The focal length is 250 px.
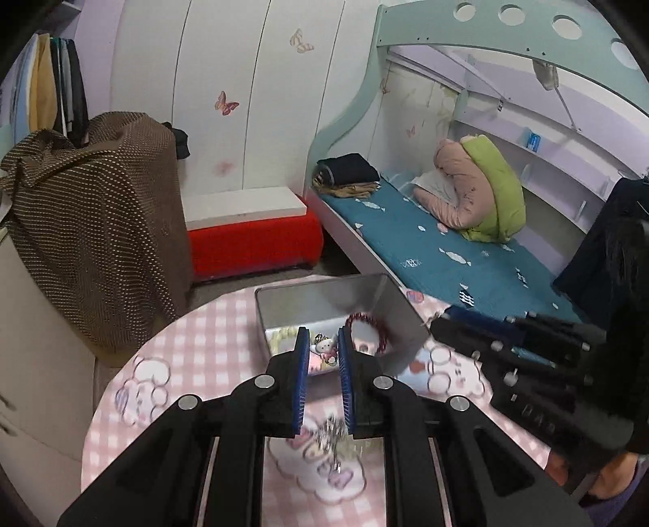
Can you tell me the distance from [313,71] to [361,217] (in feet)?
2.863

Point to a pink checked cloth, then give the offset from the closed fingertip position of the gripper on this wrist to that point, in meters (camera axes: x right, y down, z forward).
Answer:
(194, 344), offset (-0.143, 0.045, 0.109)

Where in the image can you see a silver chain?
(332, 435)

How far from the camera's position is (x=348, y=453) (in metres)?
0.177

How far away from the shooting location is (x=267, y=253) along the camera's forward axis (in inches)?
49.71

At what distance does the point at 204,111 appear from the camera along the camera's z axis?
0.963m

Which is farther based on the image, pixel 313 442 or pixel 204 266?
pixel 204 266

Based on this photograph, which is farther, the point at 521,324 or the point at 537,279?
the point at 537,279

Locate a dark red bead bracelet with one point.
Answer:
[379, 326]

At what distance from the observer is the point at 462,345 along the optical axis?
12.9cm

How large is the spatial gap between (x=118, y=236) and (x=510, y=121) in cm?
218.3

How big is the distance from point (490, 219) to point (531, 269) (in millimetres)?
422

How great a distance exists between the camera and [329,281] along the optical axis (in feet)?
0.828

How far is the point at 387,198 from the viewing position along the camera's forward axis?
143.8cm

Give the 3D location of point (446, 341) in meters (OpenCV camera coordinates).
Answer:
(0.076, 0.045, 0.143)

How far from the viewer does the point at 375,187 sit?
1.418 m

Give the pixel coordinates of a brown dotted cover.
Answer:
(93, 227)

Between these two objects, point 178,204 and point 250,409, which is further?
point 178,204

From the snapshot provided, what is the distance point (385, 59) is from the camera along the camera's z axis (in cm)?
109.0

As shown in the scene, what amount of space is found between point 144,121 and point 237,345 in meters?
0.843

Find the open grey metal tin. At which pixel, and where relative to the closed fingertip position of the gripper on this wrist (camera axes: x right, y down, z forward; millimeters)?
[399,314], offset (79, 11, 128)

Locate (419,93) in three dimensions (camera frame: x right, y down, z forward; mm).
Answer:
(649, -1243, 1341)

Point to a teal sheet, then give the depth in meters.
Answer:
(446, 251), 1.077 meters
